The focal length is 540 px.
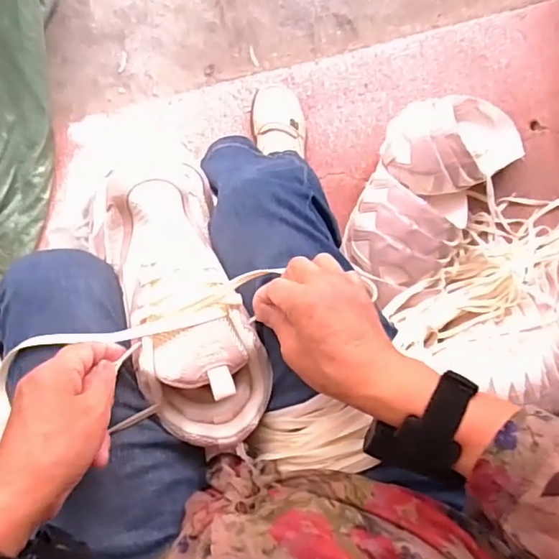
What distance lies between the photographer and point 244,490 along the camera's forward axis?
0.38m

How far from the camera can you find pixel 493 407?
12.18 inches

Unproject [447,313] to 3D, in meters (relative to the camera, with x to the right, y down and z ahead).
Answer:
(0.251, 0.051, 0.801)

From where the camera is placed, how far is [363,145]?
93.2cm

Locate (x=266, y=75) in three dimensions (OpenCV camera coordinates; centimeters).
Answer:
(-2.2, -35.3, 92.8)

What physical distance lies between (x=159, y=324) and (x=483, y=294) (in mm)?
603

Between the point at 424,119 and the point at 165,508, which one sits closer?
the point at 165,508

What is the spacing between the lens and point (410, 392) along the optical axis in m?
0.32

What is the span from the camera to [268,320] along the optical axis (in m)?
0.40

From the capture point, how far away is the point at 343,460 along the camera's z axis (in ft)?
1.30

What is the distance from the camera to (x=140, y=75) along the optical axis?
0.92 m

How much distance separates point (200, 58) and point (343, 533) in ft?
2.74

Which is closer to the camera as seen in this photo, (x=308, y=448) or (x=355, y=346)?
(x=355, y=346)

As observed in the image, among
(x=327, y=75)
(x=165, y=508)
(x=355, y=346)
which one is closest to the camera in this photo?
(x=355, y=346)

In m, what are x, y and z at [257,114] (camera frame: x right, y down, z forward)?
(-0.036, -0.272, 0.884)

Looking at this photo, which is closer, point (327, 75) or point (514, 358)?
point (514, 358)

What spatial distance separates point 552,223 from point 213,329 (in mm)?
777

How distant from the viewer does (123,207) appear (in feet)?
1.42

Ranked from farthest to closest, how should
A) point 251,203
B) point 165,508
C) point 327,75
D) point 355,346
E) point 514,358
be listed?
point 327,75 > point 514,358 > point 251,203 > point 165,508 > point 355,346

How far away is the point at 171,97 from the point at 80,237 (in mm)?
456

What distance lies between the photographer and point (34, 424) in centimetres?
30.0

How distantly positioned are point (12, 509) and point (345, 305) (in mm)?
226

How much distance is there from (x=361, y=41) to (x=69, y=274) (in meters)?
0.77
